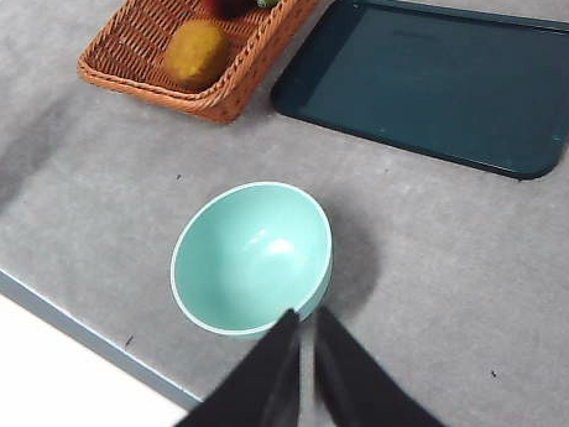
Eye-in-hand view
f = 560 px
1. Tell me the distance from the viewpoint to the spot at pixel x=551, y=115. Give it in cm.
Roughly 43.3 centimetres
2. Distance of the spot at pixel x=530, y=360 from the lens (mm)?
Roughly 353 millimetres
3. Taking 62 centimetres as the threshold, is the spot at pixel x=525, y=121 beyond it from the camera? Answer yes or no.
No
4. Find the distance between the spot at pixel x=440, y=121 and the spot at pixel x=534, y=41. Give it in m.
Roughly 0.114 metres
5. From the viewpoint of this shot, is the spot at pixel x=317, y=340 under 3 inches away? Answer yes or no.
No
